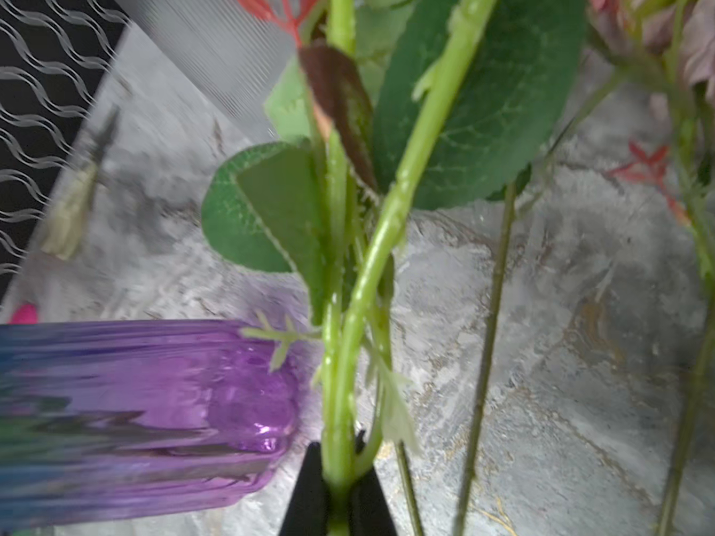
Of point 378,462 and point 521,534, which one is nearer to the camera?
point 521,534

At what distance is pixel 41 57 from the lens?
0.48 metres

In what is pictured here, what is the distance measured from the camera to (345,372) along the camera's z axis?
76 millimetres

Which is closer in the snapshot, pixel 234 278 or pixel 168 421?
pixel 168 421

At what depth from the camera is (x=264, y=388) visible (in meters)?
0.22

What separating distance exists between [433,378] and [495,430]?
3.9cm

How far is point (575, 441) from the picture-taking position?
182mm

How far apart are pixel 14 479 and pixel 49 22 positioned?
0.62 meters

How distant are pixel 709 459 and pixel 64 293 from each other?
0.54 meters

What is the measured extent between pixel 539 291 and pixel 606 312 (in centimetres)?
3.1

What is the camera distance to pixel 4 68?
1.473 ft

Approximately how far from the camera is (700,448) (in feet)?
0.54

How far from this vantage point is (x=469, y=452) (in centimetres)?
19.8

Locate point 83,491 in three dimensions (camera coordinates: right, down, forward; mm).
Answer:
(-116, 89, 148)

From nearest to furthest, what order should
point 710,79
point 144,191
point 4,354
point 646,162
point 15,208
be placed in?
1. point 4,354
2. point 710,79
3. point 646,162
4. point 144,191
5. point 15,208

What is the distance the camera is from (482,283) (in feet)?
0.71

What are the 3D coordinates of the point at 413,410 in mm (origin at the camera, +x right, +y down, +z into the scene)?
(32, 78, 215)

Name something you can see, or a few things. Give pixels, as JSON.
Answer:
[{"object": "green stem", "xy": [335, 280]}]
